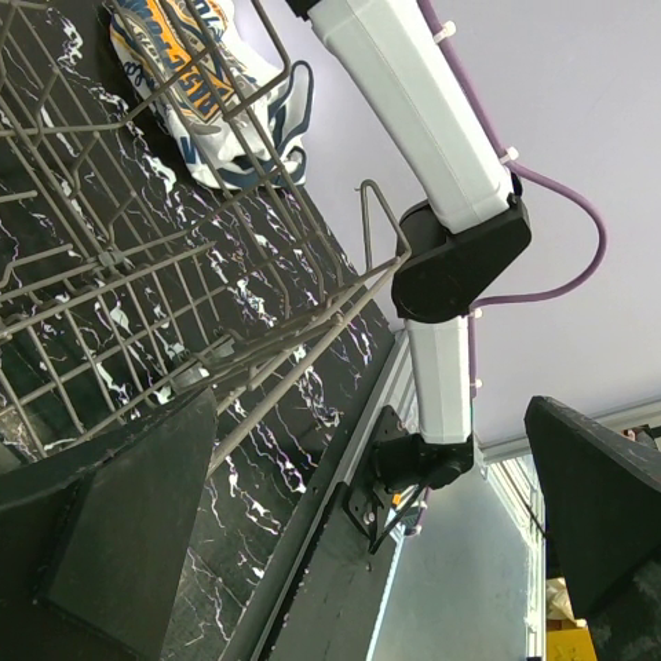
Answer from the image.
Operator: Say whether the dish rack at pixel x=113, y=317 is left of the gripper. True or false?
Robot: True
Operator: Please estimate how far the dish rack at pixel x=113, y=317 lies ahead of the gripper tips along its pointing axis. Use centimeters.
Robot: Something like 21.7 centimeters.
